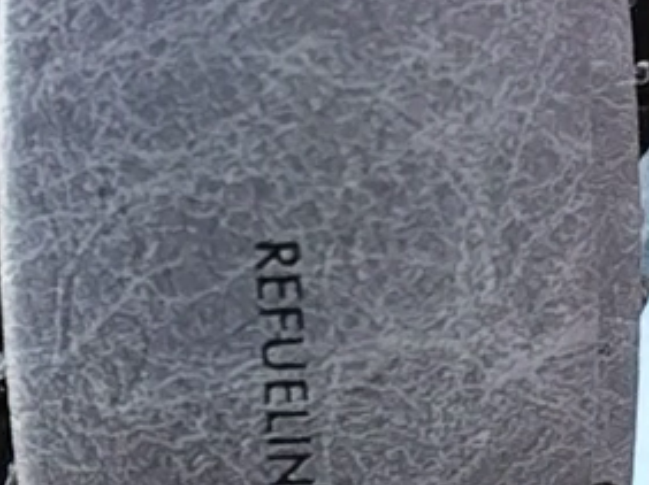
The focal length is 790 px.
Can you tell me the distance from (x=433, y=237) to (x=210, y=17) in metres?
0.032

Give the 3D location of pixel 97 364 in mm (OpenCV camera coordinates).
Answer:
(-24, 13, 80)

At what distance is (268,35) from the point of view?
78 mm

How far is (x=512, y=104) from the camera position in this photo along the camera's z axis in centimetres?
8.1

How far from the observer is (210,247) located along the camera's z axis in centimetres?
8.0

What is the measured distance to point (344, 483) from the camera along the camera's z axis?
8.3 cm

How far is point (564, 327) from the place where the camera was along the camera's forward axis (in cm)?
8.3

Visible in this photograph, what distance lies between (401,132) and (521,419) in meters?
0.034

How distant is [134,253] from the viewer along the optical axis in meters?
0.080

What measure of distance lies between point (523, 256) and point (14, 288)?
2.12 inches

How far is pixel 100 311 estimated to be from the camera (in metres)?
0.080

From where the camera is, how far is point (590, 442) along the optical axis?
0.085 m

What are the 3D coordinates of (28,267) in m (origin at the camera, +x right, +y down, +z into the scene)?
(-0.031, 0.003, 0.079)

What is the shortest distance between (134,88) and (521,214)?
0.139 feet

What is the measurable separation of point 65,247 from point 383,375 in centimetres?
3.6

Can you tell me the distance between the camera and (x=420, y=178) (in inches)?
3.18

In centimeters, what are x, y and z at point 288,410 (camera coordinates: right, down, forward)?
(-0.4, 1.8, 8.2)
